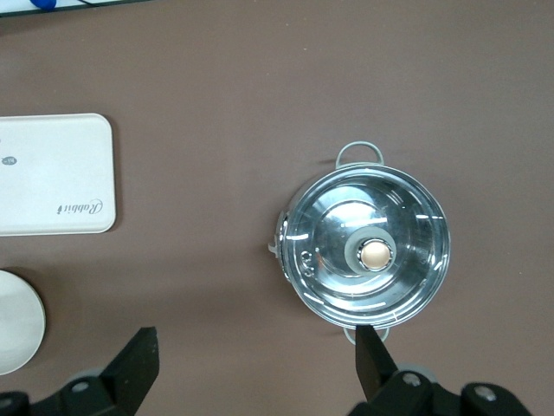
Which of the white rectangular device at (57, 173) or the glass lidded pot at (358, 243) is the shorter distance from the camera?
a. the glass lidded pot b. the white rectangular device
a.
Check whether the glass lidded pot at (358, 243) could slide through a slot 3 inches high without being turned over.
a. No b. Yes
a.
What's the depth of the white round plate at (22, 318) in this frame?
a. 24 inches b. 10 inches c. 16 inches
a.
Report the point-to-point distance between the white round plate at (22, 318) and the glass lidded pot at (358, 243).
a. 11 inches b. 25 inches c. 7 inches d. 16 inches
b.
